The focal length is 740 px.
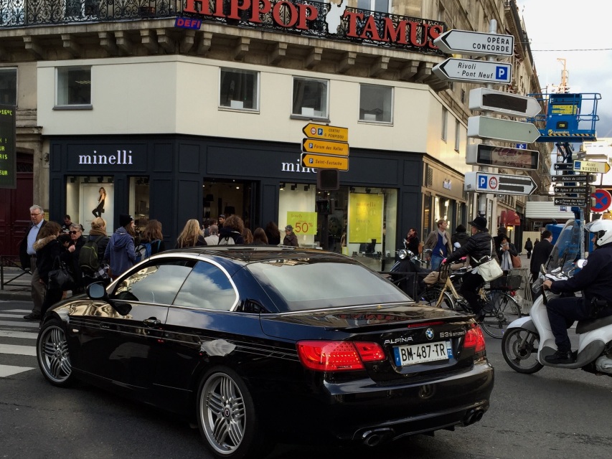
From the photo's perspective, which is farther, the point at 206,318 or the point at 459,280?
the point at 459,280

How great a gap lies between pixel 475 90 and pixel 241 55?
8.85 m

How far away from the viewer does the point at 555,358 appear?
757cm

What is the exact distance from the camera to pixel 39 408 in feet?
19.8

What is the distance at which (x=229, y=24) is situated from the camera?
20424 millimetres

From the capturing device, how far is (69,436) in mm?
5279

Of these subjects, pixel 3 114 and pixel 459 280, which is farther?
pixel 3 114

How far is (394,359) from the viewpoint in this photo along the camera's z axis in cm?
447

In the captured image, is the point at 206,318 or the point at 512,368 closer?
the point at 206,318

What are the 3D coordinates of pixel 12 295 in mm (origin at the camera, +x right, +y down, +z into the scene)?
(-6212, 1399, 15240)

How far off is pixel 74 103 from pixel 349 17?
8461 mm

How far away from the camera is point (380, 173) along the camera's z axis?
2301 cm

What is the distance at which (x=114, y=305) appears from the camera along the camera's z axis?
19.6 feet

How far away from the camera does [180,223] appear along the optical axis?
20.3 m

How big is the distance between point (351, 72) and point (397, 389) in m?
19.0

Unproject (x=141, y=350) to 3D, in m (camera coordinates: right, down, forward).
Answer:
(-1.25, 0.92, 5.49)

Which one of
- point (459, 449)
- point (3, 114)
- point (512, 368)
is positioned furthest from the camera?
point (3, 114)

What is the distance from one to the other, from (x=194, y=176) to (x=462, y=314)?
16208 mm

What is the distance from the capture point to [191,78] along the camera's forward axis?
20.5m

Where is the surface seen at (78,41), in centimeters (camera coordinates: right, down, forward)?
(-650, -535, 2105)

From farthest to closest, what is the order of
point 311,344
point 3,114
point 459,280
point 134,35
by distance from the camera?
point 134,35 → point 3,114 → point 459,280 → point 311,344

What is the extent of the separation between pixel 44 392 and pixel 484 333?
711 cm

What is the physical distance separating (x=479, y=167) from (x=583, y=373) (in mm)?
7442
